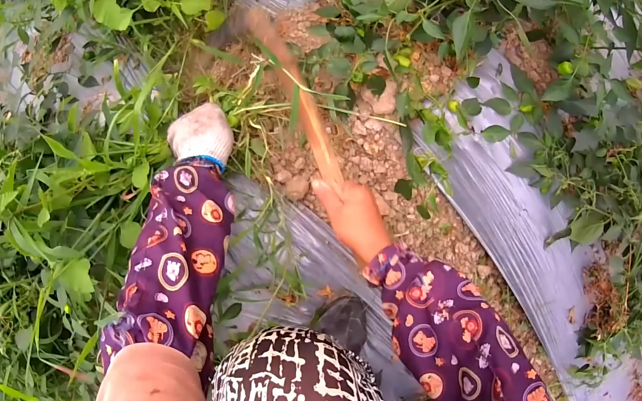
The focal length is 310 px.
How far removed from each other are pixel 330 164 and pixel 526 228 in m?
0.359

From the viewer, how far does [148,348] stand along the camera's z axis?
0.194 meters

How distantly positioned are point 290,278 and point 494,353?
1.135ft

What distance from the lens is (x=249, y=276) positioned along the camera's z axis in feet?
1.688

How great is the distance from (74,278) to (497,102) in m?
0.639

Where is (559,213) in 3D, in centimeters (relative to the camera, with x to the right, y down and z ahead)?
(42.6, 0.8, 43.0)

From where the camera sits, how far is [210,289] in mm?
287

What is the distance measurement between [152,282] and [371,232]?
0.260 meters

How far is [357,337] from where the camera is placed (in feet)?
1.690

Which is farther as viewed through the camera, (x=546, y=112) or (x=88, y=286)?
(x=546, y=112)

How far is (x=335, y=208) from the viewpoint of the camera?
404 millimetres

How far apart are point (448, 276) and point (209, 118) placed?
39.5 centimetres

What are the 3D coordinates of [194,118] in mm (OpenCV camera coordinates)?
(-191, -130, 436)

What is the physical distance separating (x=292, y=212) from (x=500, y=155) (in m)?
0.361

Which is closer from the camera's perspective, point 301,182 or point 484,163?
point 484,163

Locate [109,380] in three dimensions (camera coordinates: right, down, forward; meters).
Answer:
(-0.161, 0.133, 0.164)

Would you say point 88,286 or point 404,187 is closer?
point 88,286

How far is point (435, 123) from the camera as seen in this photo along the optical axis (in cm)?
42.3

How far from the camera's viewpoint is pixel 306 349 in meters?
0.188

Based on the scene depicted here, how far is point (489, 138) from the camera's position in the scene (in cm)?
36.1

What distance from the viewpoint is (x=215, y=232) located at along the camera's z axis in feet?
1.098
